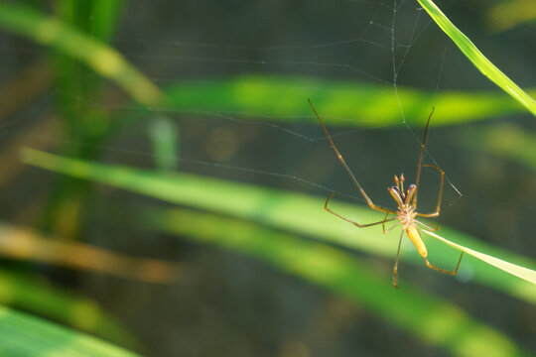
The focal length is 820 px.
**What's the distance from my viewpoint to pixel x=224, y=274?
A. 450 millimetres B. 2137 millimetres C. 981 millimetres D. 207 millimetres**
D

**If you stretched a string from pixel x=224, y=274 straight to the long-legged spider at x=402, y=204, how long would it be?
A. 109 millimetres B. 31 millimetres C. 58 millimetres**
C

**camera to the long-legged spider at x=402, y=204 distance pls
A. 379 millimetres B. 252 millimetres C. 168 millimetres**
C

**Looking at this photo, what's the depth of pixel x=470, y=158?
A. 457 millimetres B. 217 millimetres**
B

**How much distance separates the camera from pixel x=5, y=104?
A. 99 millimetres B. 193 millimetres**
B

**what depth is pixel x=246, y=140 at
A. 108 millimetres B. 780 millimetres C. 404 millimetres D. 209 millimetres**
D

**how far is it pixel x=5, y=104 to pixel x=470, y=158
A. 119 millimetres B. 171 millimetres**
A

